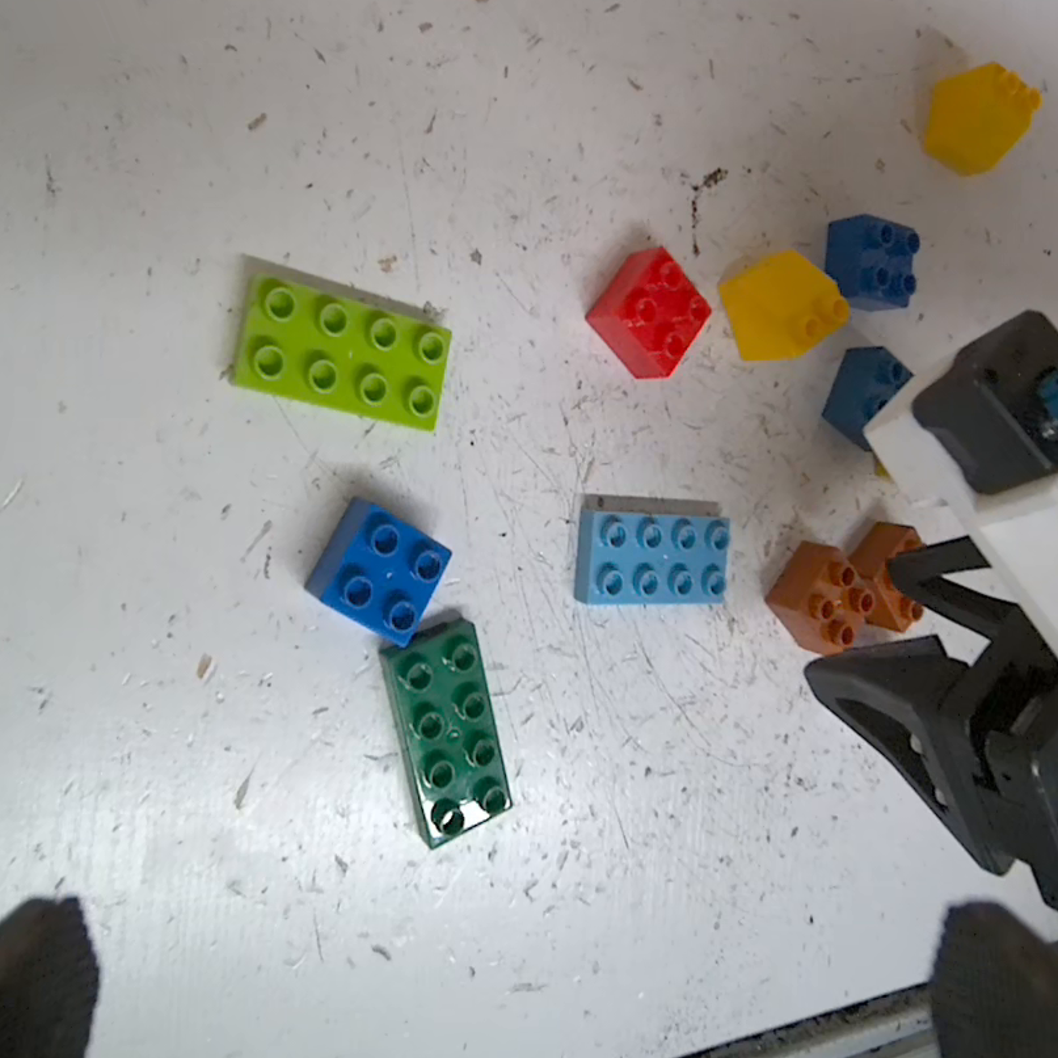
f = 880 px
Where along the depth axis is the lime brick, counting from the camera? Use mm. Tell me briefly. Seen from the camera, the lime brick lies at a depth of 264 millimetres.
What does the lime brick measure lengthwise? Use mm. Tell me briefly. Along its longest axis, the lime brick measures 63 millimetres.
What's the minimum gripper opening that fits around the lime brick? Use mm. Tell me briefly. The real-world width of the lime brick is close to 32 millimetres.
